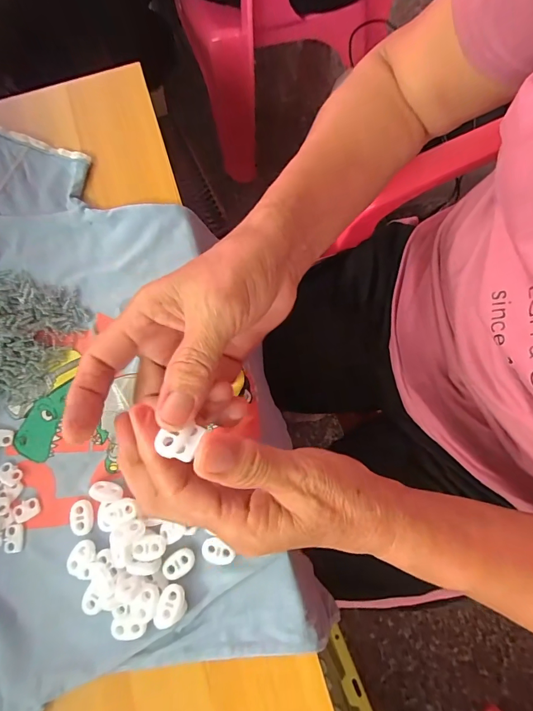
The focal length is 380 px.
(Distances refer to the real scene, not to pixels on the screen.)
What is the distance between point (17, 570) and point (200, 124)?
105.3cm

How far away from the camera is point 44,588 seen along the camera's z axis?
26.0 centimetres

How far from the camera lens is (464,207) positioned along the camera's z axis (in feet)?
1.082

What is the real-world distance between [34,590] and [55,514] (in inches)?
1.89

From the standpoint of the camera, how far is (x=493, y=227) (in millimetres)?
286

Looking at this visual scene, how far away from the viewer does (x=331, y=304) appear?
0.432m

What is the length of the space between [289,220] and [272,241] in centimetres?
2.5

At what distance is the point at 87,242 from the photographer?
0.321 m

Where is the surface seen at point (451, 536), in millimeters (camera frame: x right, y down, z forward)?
(103, 101, 215)

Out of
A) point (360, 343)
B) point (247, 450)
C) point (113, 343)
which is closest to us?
point (247, 450)

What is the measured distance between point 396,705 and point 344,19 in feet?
4.019

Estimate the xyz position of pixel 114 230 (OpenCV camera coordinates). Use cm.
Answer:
(-12.9, -10.7, 32.1)

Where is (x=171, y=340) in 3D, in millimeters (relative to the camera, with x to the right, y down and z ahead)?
(-54, -8, 217)

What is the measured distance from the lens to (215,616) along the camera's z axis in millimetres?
253

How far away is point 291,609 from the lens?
0.254 metres

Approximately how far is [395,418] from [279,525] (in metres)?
0.255

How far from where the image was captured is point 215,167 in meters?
1.090

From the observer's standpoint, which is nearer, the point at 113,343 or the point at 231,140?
the point at 113,343

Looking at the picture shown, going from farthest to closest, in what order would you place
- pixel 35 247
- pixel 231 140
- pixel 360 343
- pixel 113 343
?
pixel 231 140 > pixel 360 343 > pixel 35 247 > pixel 113 343

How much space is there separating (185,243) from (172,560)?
9.53 inches

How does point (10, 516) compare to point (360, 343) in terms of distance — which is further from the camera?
point (360, 343)

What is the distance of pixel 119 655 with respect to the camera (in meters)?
0.248

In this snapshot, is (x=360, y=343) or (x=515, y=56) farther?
(x=360, y=343)
